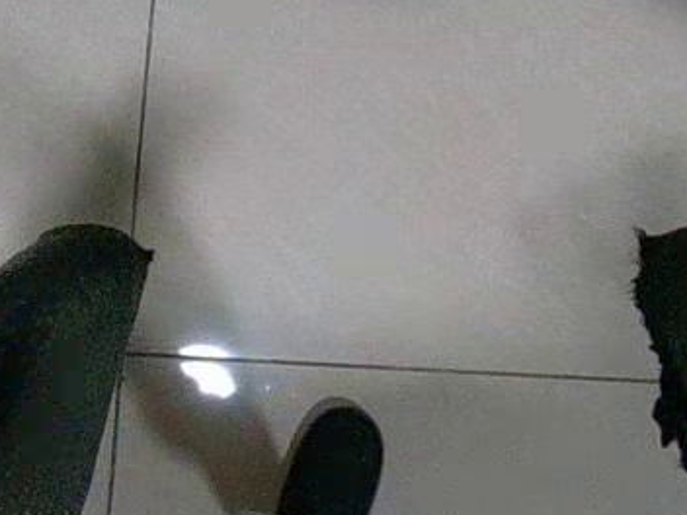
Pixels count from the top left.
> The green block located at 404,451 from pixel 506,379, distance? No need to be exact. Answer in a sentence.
I can't find the green block in this picture.
> Please estimate how far pixel 615,198 lies from the tiled floor located at 490,106. No need to be exact. Tell me briefly.
Roughly 125 mm in a straight line.
